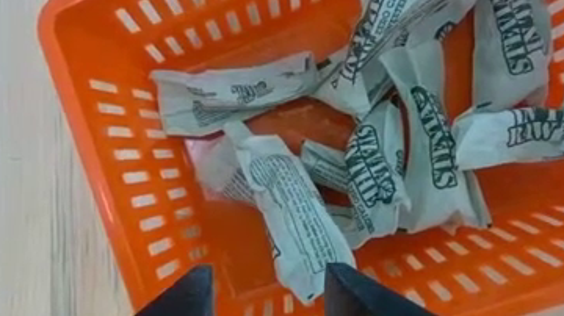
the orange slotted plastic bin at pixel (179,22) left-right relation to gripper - left
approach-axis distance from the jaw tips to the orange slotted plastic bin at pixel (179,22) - 6.5 cm
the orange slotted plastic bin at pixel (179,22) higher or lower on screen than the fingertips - higher
